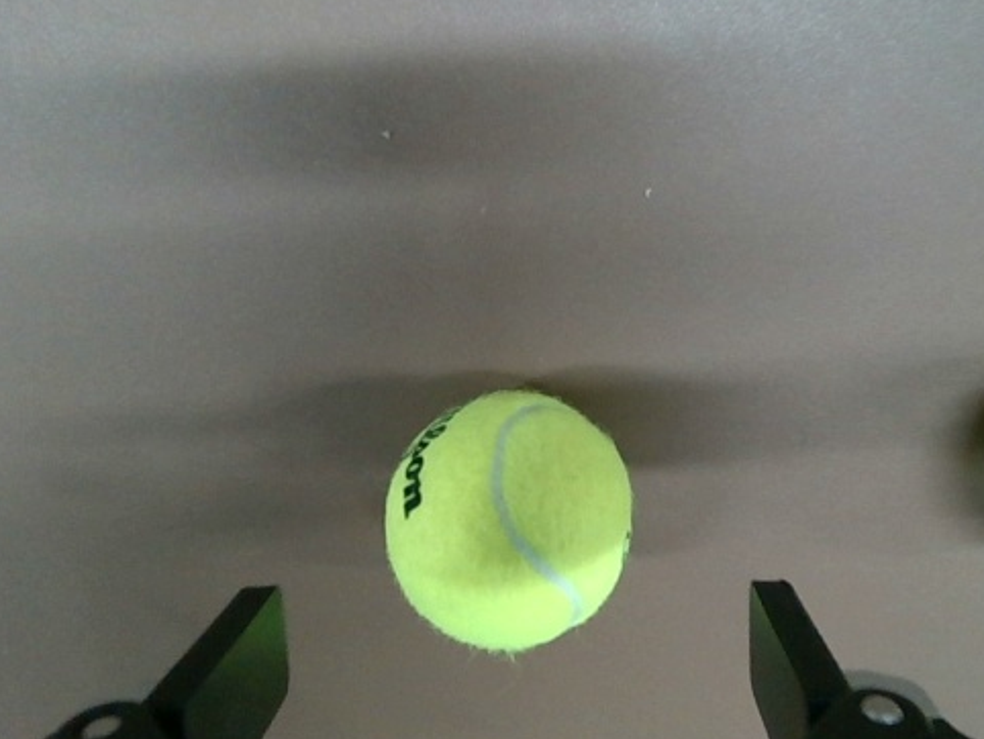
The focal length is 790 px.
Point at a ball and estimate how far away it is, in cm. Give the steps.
Location: (509, 507)
Edges: (397, 577), (624, 464)
Size in pixels = √((624 - 397)² + (577 - 464)²) = 254 px
Real size ≈ 6.4 cm
Distance = focal length × real size / size in pixels = 790 × 6.4 / 254 = 19.9 cm
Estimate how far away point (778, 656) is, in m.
0.13
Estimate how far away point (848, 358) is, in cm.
23.4
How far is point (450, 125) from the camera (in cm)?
21.5
